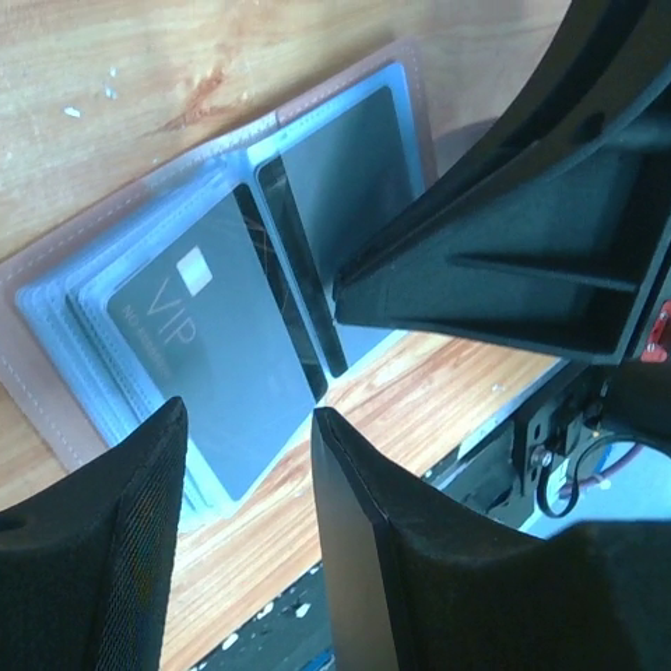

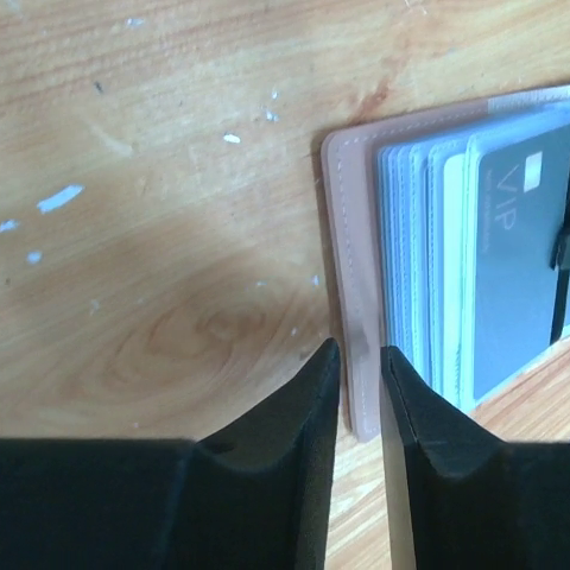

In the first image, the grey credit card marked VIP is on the left.
